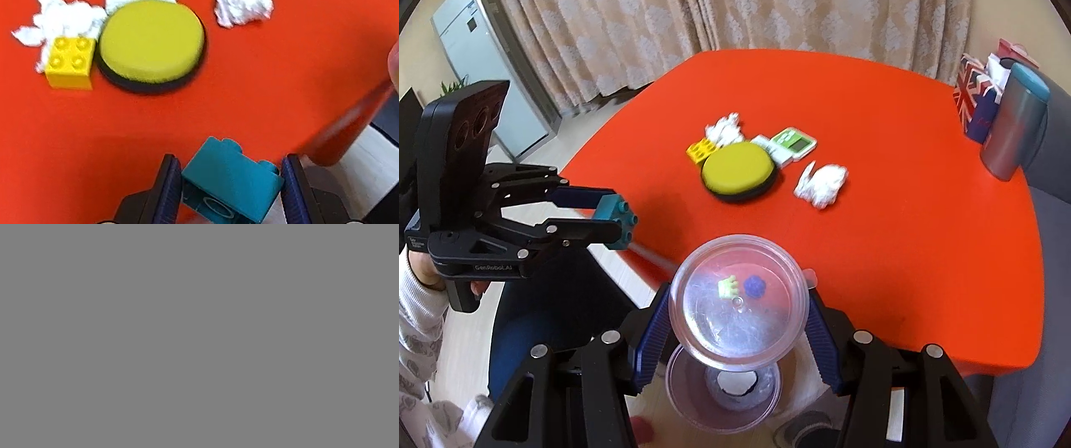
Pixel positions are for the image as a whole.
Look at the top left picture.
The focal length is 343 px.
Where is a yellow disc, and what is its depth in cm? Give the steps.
Location: (151, 44)
Opposite edges: (99, 36), (203, 58)
Span in the image = √((203 − 99)² + (58 − 36)²) = 106 px
Real span ≈ 7.2 cm
Depth = focal length × real span ÷ span in the image = 343 × 7.2 ÷ 106 = 23.3 cm
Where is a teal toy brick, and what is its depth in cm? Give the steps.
Location: (230, 187)
Opposite edges: (189, 161), (269, 209)
Span in the image = √((269 − 189)² + (209 − 161)²) = 93 px
Real span ≈ 3.1 cm
Depth = focal length × real span ÷ span in the image = 343 × 3.1 ÷ 93 = 11.4 cm
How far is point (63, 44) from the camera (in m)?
0.213
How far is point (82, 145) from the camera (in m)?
0.197
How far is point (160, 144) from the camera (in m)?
0.207
